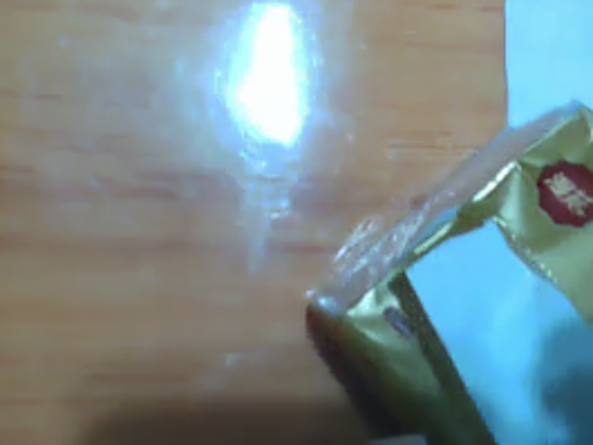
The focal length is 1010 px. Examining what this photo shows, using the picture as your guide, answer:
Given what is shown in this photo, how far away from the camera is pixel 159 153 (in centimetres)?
30.2

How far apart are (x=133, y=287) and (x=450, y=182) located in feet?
0.32

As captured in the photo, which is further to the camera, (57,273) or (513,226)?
(57,273)

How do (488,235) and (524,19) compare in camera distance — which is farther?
(524,19)

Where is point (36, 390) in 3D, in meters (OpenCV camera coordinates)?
(-0.074, 0.048, 0.297)

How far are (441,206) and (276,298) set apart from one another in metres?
0.06

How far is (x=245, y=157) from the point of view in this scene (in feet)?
1.00

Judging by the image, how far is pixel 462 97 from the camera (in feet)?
1.02

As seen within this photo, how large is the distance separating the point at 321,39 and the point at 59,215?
93mm

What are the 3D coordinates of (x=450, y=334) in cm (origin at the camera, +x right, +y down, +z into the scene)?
(3.7, 2.7, 23.8)

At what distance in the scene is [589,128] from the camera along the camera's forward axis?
26.1 cm

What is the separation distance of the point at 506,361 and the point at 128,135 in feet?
0.43

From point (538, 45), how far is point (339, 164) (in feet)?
0.24

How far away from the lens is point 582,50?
31.2 centimetres

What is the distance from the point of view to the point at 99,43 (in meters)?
0.30

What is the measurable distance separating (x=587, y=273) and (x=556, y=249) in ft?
0.03

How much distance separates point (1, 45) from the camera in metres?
0.30

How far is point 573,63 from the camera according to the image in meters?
0.31

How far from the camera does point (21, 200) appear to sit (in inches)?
11.72

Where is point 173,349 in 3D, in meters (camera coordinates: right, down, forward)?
(-0.036, 0.037, 0.301)

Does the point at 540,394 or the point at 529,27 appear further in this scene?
the point at 529,27
